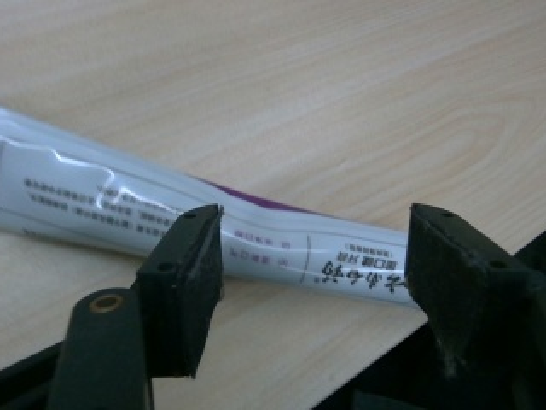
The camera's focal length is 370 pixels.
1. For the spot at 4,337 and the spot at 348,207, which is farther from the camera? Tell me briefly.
The spot at 348,207 is further.
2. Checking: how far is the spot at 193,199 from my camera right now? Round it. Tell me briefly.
Roughly 12 cm.
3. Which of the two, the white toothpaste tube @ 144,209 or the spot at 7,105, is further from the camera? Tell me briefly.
That's the spot at 7,105.
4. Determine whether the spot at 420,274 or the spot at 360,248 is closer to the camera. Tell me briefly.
It looks like the spot at 420,274 is nearer.
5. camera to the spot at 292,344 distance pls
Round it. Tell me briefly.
The camera is 15 cm from the spot at 292,344.
